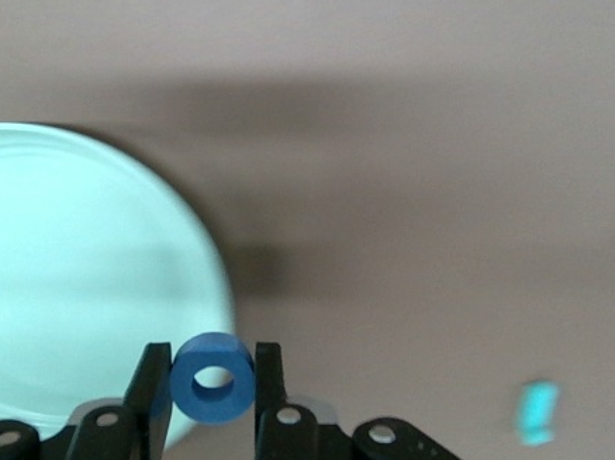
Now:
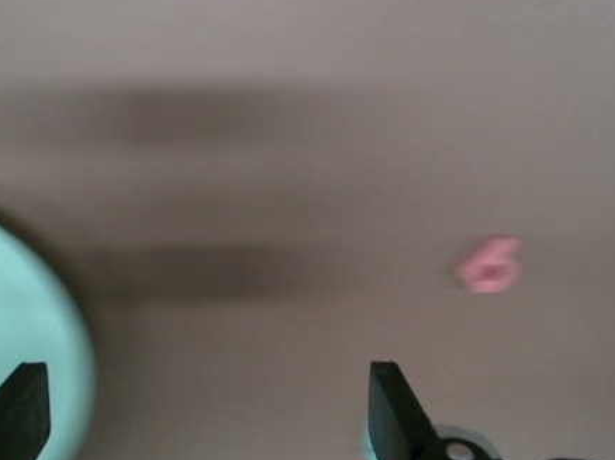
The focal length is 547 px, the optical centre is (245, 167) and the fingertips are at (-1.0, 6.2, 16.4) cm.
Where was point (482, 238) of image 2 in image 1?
out of view
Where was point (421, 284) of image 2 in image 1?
[595, 253]
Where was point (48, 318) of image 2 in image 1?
[203, 287]
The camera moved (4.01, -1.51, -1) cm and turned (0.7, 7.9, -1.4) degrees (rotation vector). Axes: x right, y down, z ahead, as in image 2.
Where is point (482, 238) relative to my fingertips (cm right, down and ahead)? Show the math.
Match in image 1: out of view, so can't triangulate
Depth by eye ≈ 31.1 cm
Right of the camera = (x − centre x) × depth ÷ focal length = (482 − 245) × 31.1 ÷ 547 = 13.5 cm
Down from the camera = (y − centre y) × depth ÷ focal length = (238 − 167) × 31.1 ÷ 547 = 4.0 cm
Offset = (right, down, depth) − fingertips = (13.5, 4.0, 31.1) − (-1.0, 6.2, 16.4) = (14.5, -2.2, 14.7) cm
Between the fingers? no
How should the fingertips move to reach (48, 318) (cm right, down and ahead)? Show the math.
Match in image 1: (203, 287)
Lens distortion: small
With the camera's turn undone = (203, 287) rotated by (-0.7, -7.9, 1.4) degrees = (122, 295)
Shift in x = 122 − 48 = 74 px
Pixels from centre = 122 − 245 = -123 px
Depth = (focal length × move right − pixels from centre × move ahead) ÷ shift = (547 × 4.01 − (-123) × (-1)) ÷ 74 = (2193.47 − 123) ÷ 74 = 2070.47 ÷ 74 = 28.0 cm
Right of the camera = (x − centre x) × depth ÷ focal length = (48 − 245) × 28.0 ÷ 547 = -10.1 cm
Down from the camera = (y − centre y) × depth ÷ focal length = (318 − 167) × 28.0 ÷ 547 = 7.7 cm
Offset = (right, down, depth) − fingertips = (-10.1, 7.7, 28.0) − (-1.0, 6.2, 16.4) = (-9.1, 1.5, 11.6) cm
Between the fingers? no
